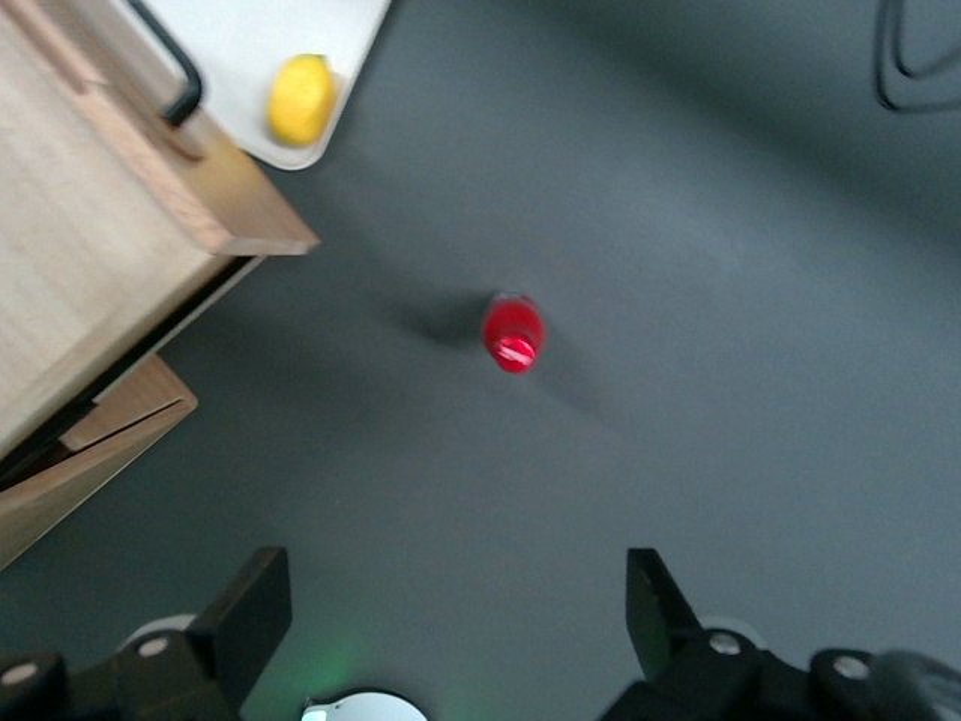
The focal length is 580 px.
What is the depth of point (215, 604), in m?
0.12
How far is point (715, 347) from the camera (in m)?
0.60
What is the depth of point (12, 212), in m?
0.31
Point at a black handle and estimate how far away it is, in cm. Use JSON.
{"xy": [177, 111], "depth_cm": 29.2}
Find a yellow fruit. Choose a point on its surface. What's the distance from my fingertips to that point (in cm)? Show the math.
Where the fingertips would meet: at (451, 560), depth ≈ 15.5 cm
Yellow fruit: at (302, 90), depth ≈ 50.4 cm
Ahead = object depth - fingertip depth = 50.4 - 15.5 = 34.9 cm
Right of the fingertips ≈ -15.3 cm
Down from the fingertips ≈ -29.1 cm
Straight-line distance = √(ahead² + right² + down²) = √(34.9² + (-15.3)² + (-29.1)²) = 47.9 cm
